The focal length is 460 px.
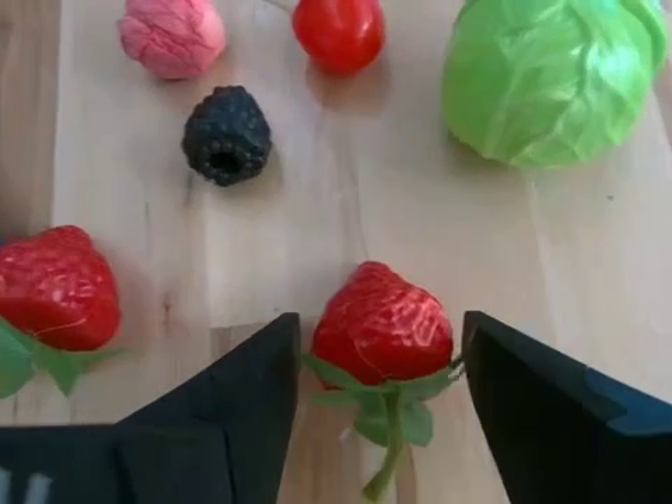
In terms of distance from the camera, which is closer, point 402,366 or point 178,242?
point 402,366

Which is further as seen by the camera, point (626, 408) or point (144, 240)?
point (144, 240)

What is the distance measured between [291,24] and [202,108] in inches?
1.79

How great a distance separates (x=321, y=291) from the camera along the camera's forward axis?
0.122m

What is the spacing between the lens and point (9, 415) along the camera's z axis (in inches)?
4.63

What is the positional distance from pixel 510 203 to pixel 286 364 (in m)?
0.078

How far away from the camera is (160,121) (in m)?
0.136

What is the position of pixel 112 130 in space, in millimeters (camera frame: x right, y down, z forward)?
(-66, -36, 136)

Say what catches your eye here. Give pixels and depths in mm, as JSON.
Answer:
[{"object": "green cabbage", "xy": [553, 70], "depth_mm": 95}, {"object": "strawberry", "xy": [381, 325], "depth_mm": 93}]

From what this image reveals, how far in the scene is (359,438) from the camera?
0.113 m

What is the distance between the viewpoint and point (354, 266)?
0.405 ft

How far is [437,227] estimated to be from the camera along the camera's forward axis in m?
0.125

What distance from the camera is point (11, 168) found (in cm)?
13.4

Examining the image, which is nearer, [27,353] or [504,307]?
[27,353]

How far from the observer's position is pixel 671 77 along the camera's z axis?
133 millimetres

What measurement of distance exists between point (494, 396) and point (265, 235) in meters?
0.071

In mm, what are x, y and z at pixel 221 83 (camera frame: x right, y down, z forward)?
(-34, -51, 138)
